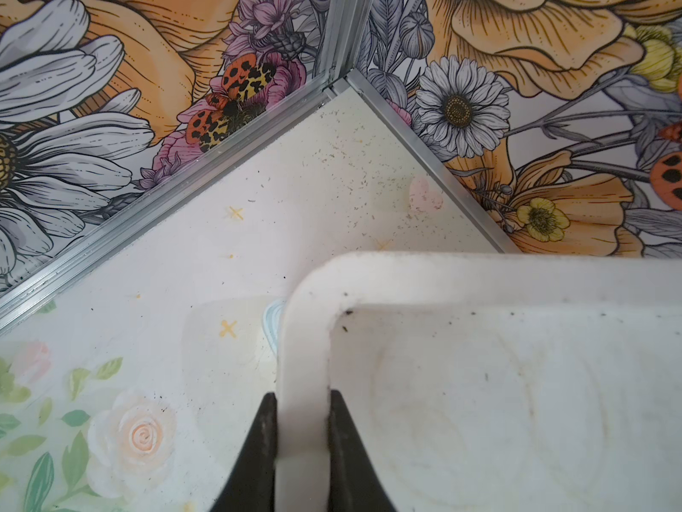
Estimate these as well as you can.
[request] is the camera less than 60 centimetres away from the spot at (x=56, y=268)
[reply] Yes
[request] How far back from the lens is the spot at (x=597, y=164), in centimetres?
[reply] About 31.4 centimetres from the camera.
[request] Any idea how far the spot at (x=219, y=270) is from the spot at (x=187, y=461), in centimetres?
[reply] roughly 19.7 centimetres
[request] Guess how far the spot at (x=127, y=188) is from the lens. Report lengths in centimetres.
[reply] Roughly 32.2 centimetres.
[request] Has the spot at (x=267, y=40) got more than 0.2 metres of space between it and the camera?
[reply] Yes
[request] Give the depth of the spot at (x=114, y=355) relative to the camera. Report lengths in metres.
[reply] It's about 0.301 metres away.
